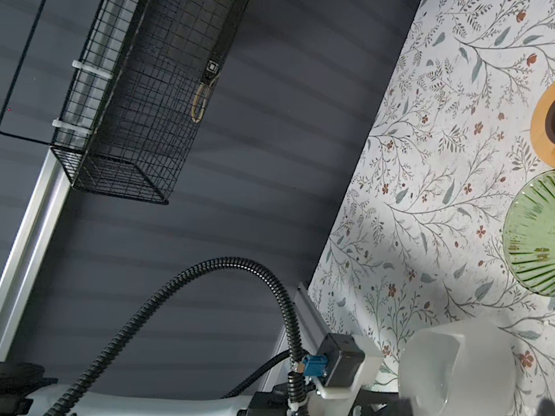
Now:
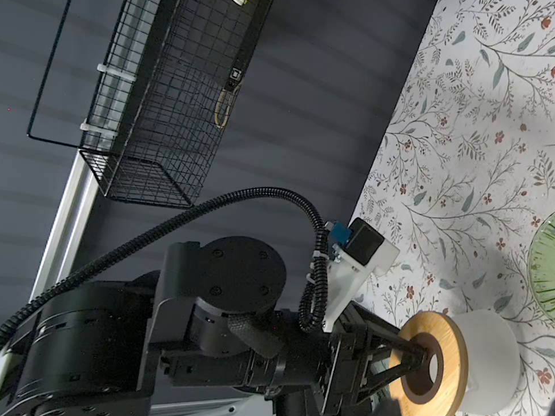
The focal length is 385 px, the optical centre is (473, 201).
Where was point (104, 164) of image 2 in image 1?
[77, 162]
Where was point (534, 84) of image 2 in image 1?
[511, 74]
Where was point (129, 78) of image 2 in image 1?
[105, 75]
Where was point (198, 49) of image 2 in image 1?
[177, 48]
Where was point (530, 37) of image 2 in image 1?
[506, 31]
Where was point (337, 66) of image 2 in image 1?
[318, 70]
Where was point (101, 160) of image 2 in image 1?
[74, 158]
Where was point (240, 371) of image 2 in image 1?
moved
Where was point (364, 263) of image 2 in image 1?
moved
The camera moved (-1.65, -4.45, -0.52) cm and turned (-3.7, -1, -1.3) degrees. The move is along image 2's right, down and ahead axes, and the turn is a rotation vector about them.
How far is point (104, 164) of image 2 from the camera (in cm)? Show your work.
Match in image 1: (77, 162)
Lens distortion: small
Without the rotation = (77, 162) rotated by (3.7, 1, 1.3) degrees = (88, 129)
Disparity in y = 129 − 164 = -35 px
Pixels from centre = 129 − 201 = -72 px
Depth = (focal length × move down − pixels from centre × move ahead) / disparity = (385 × (-4.45) − (-72) × (-0.52)) / (-35) = (-1713.25 − 37.44) / (-35) = -1750.69 / (-35) = 50.0 cm
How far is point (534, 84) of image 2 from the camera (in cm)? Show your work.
Match in image 1: (511, 74)
Lens distortion: small, but non-square pixels can throw off triangulation
Depth ≈ 49.1 cm
